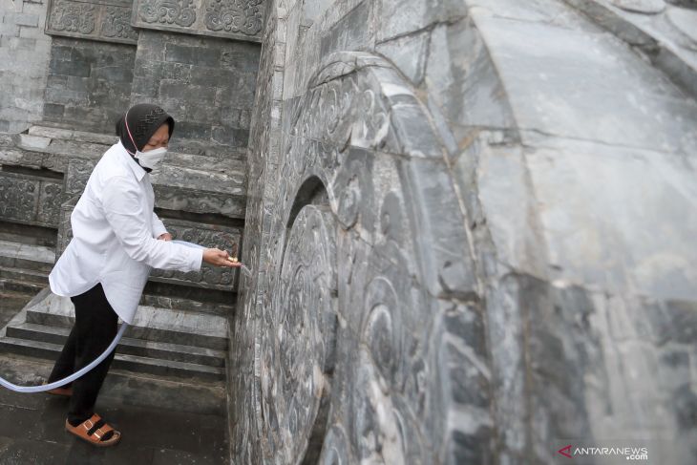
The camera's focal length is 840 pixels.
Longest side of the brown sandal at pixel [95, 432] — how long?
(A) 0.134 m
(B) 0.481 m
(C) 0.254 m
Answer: (C) 0.254 m
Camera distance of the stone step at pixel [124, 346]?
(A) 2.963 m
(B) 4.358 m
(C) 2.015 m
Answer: (B) 4.358 m
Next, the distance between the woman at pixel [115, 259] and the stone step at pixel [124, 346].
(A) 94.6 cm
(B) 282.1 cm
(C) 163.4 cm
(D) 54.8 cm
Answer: (A) 94.6 cm
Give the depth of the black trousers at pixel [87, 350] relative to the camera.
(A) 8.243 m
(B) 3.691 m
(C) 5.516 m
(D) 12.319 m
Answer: (B) 3.691 m
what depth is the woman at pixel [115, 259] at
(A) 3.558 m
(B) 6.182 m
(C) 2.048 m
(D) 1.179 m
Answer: (A) 3.558 m
